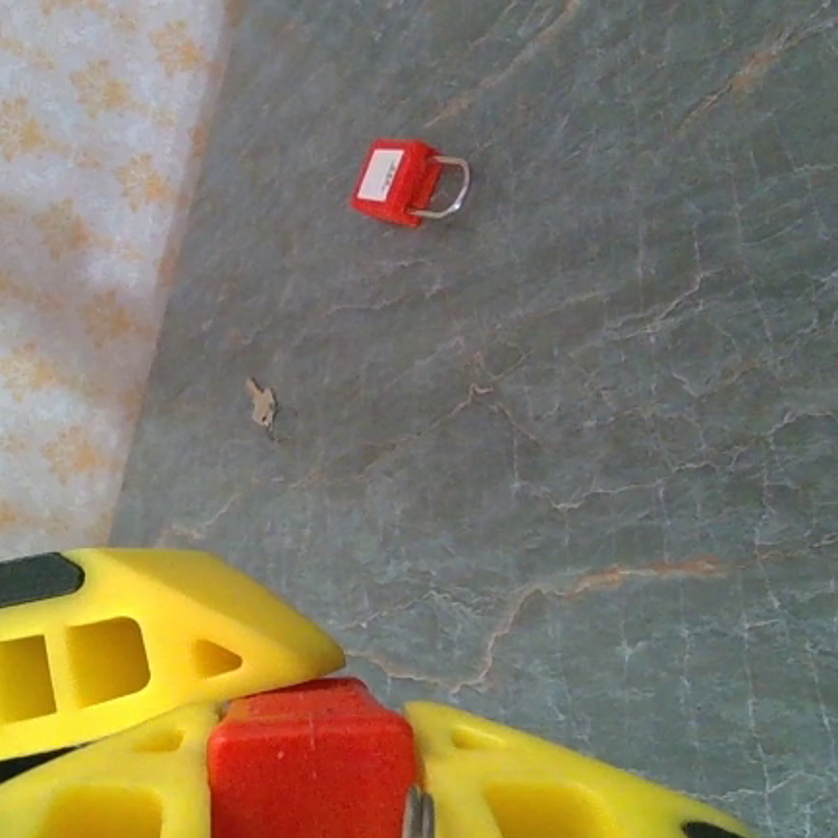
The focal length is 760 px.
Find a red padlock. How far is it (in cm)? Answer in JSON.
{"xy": [400, 174], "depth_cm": 38.2}
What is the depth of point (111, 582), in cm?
10.2
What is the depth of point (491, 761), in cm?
7.5
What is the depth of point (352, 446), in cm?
40.2
